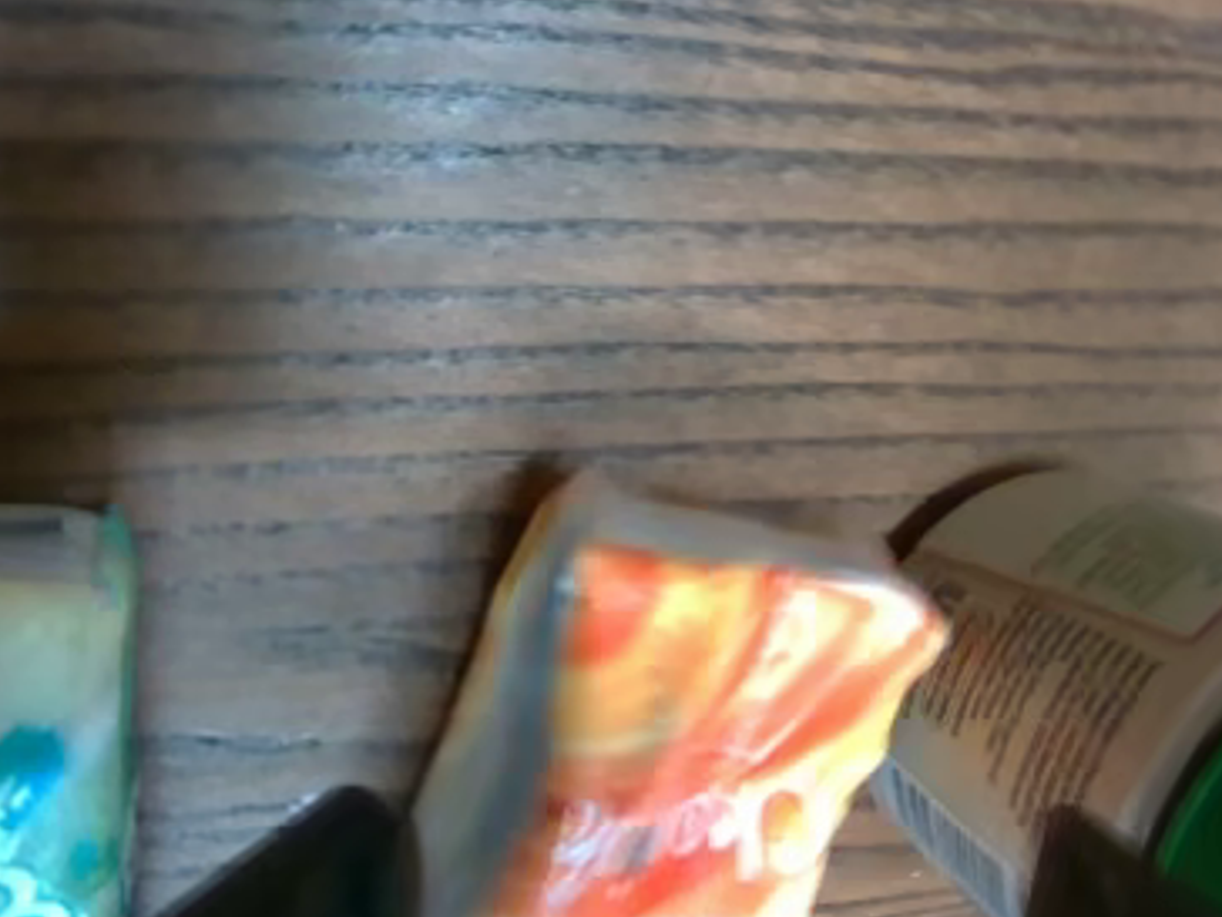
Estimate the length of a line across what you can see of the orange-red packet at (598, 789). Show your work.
True size ~ 5.2 cm
Edge pixels: (447, 730), (816, 875)
Apparent size = sqrt((816 - 447)**2 + (875 - 730)**2) = 396 px
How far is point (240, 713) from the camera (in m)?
0.134
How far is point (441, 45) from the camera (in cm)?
12.3
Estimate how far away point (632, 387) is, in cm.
14.4
